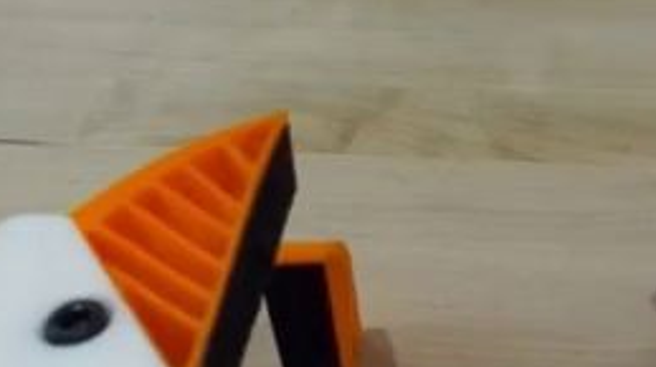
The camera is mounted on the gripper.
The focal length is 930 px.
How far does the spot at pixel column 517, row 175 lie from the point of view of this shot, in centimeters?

39.3 cm

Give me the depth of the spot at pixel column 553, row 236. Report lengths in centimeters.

36.7 cm

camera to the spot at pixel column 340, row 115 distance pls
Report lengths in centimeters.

43.2 cm

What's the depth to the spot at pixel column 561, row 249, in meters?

0.362 m

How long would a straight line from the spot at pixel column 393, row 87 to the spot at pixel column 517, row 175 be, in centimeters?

8.3 cm

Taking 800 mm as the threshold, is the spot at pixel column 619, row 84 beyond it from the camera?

no

